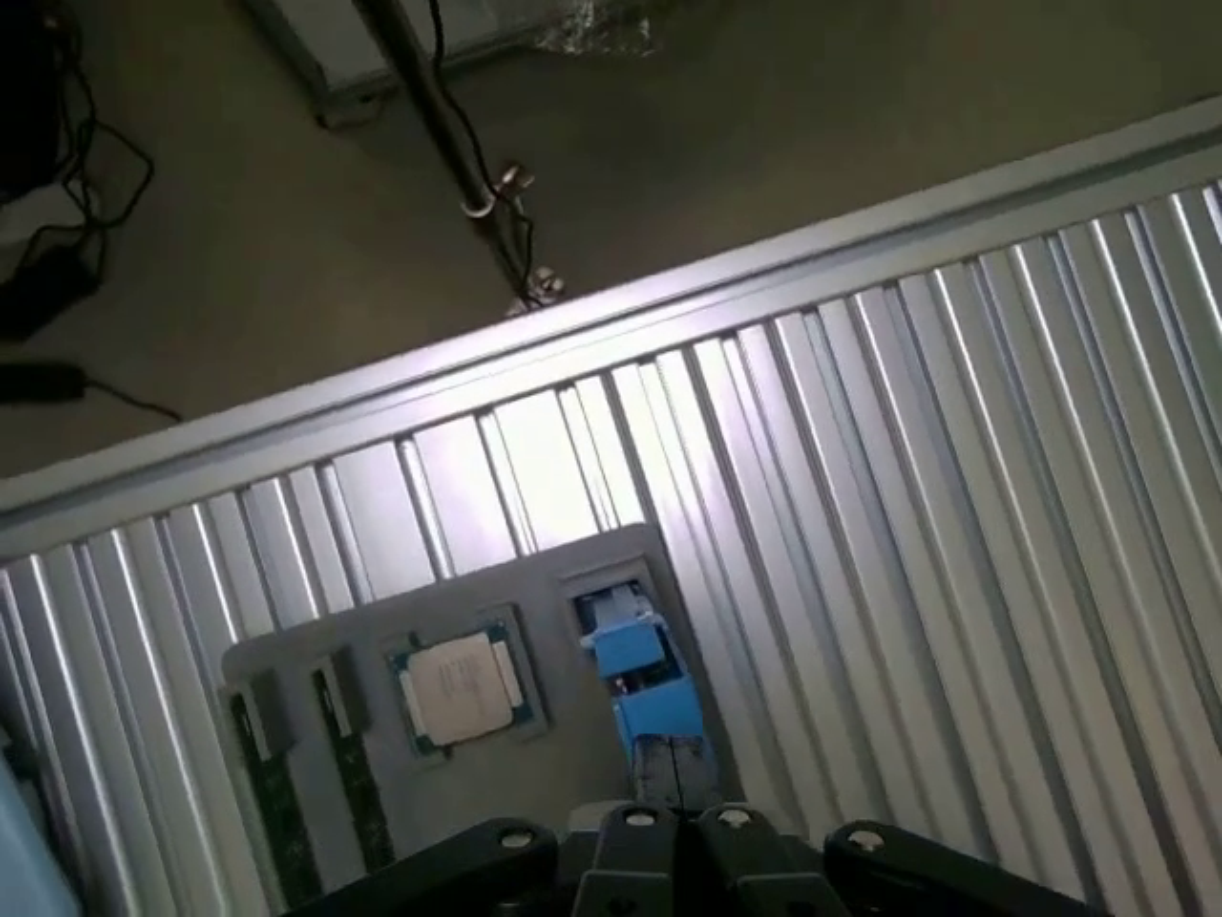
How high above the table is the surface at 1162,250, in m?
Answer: 0.000 meters
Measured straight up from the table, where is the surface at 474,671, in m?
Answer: 0.022 meters
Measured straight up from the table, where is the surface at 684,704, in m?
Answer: 0.163 meters
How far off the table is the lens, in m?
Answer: 0.348 meters
